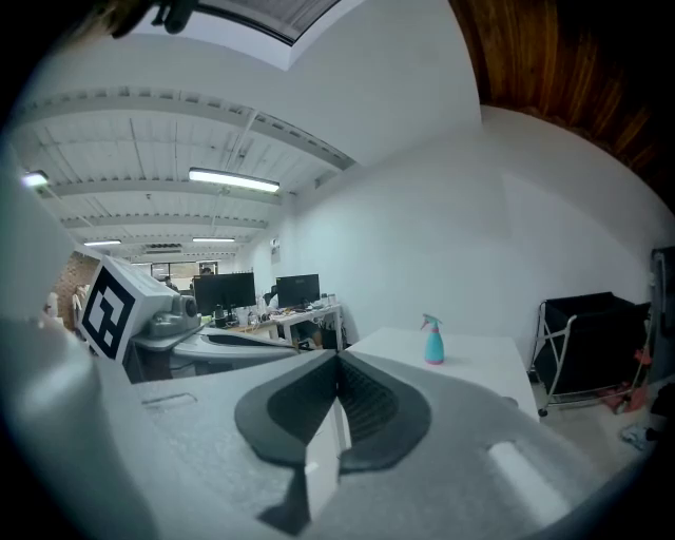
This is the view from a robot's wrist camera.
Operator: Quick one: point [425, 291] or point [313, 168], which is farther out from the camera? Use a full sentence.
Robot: Between point [313, 168] and point [425, 291], the more distant from the lens is point [313, 168].
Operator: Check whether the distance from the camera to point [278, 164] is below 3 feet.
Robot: no
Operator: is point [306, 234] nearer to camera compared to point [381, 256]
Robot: no
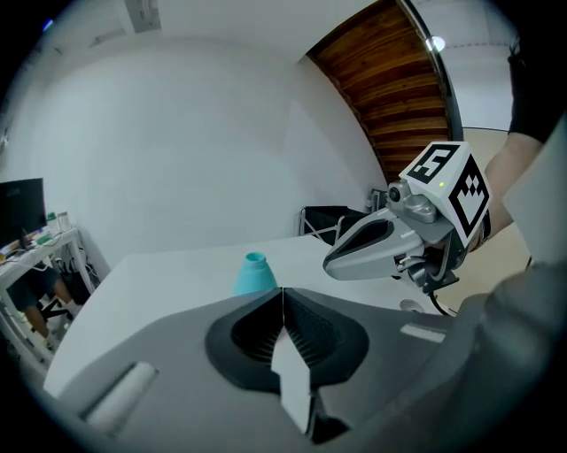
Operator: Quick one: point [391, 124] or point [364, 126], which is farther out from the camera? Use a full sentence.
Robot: Between point [364, 126] and point [391, 124], the more distant from the lens is point [364, 126].
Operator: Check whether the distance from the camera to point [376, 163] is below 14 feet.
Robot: yes
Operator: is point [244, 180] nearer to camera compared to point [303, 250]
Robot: no
